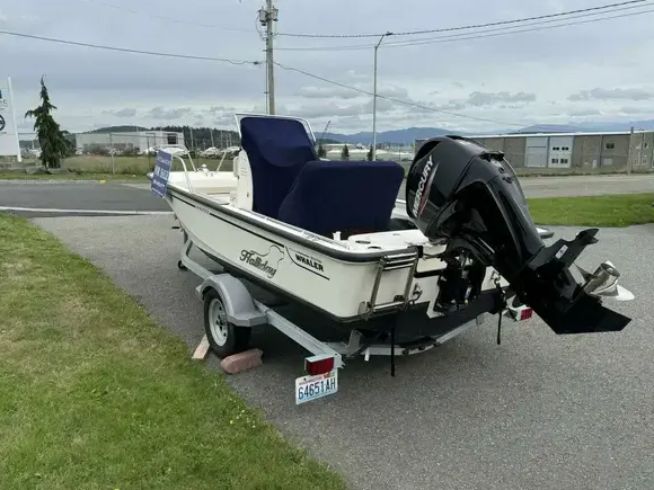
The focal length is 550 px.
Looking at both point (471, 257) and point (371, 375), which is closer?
point (471, 257)

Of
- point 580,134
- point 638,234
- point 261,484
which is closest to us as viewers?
point 261,484

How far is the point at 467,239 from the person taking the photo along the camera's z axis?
3.06 meters

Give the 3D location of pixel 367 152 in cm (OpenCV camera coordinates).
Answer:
(188, -434, 2598)

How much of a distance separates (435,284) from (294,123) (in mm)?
2657

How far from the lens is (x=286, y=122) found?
554 cm

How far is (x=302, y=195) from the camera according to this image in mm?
4179

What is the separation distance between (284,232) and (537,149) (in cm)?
5309

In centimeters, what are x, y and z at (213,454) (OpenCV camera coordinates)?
(-63, 117, 306)

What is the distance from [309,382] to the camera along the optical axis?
11.1 ft

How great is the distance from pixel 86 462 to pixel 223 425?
798 mm

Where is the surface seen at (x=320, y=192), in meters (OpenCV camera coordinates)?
(-0.05, -0.40, 4.18)

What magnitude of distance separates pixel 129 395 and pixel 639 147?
5582 cm

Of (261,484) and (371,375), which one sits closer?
(261,484)

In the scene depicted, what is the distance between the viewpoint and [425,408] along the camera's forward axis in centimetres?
376

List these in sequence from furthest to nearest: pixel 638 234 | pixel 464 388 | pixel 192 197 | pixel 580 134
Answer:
1. pixel 580 134
2. pixel 638 234
3. pixel 192 197
4. pixel 464 388

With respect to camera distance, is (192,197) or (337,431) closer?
(337,431)

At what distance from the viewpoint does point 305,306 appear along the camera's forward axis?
383cm

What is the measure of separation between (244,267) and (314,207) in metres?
0.87

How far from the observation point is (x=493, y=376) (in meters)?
4.27

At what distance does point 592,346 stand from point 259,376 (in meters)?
2.89

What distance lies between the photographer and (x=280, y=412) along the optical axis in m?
3.68

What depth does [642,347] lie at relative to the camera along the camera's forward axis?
4.78 metres
